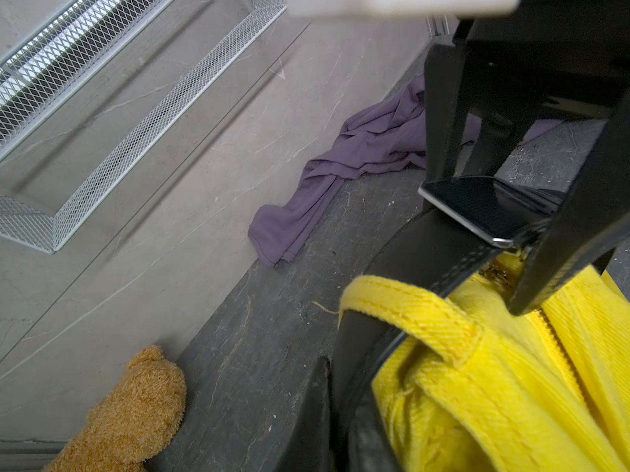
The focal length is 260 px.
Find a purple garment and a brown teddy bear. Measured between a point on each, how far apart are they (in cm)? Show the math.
Purple garment: pixel (380, 143), depth ≈ 54.2 cm
Brown teddy bear: pixel (131, 426), depth ≈ 37.0 cm
Gap in the image plane ≈ 56.6 cm
Depth gap = 54.2 − 37.0 = 17.2 cm
Straight-line distance = √(gap in the image plane² + depth gap²) = √(56.6² + 17.2²) = 59.2 cm
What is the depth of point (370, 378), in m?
0.070
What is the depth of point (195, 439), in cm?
41.8
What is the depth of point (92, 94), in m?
0.365
